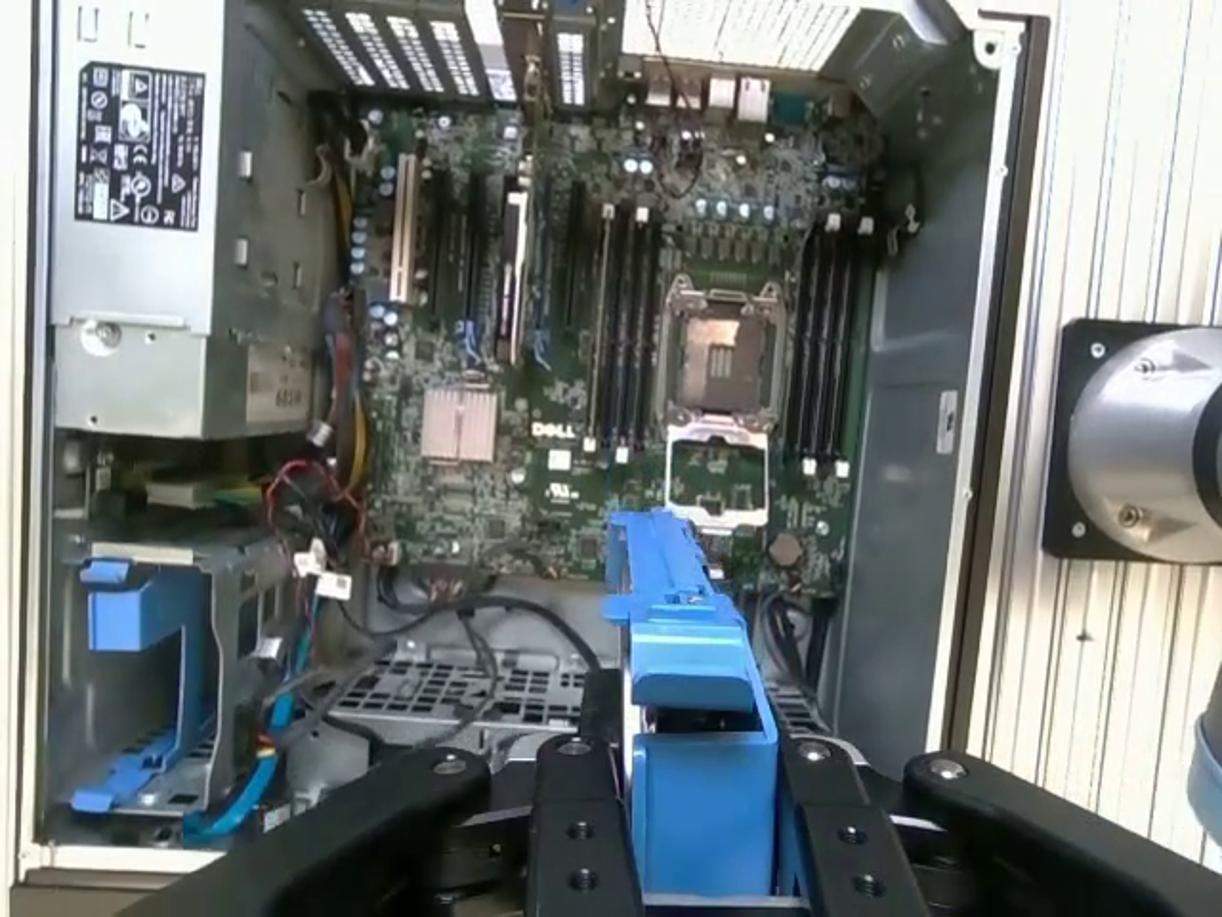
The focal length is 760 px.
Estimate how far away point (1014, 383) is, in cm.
35.5
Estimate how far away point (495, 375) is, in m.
0.472
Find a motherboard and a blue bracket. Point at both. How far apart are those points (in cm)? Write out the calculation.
Motherboard: at (617, 306), depth ≈ 46.9 cm
Blue bracket: at (142, 606), depth ≈ 33.5 cm
Offset across the image ≈ 26.9 cm
Depth offset = 46.9 - 33.5 = 13.4 cm
Distance = √(offset across the image² + depth offset²) = √(26.9² + 13.4²) = 30.1 cm
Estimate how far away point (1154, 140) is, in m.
0.502
